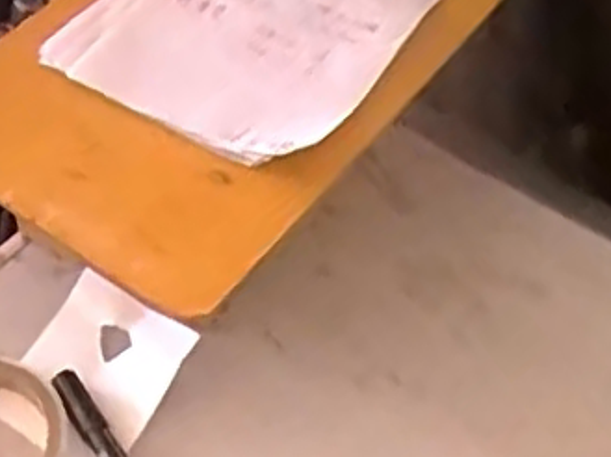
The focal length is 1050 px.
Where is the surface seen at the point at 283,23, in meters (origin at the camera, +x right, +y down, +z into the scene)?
(-0.012, -0.107, 0.550)

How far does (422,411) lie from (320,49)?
0.193 m

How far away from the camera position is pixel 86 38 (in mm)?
540

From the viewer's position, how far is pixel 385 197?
2.031 ft

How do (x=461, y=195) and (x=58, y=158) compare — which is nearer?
(x=58, y=158)

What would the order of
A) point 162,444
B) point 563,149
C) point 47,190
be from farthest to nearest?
point 563,149 > point 162,444 > point 47,190

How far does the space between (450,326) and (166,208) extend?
0.598 ft

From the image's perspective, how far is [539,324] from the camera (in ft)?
1.904

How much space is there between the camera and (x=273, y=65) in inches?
20.72

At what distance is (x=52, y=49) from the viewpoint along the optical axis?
531mm

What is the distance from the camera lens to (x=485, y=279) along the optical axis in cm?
59.6

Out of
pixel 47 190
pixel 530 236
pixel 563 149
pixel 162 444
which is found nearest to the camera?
pixel 47 190

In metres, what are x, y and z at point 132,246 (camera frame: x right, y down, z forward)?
(-0.079, 0.008, 0.480)

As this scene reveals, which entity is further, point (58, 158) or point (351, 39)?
point (351, 39)

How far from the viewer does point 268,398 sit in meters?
0.545

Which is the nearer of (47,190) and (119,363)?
(47,190)

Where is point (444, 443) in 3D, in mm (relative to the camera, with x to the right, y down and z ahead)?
(70, 108, 539)

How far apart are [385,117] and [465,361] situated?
0.140 meters

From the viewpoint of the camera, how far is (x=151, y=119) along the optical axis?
498 millimetres

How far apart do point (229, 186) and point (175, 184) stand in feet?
0.083

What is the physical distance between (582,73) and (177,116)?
0.832 m

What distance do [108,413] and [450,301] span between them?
195 millimetres

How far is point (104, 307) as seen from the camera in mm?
564
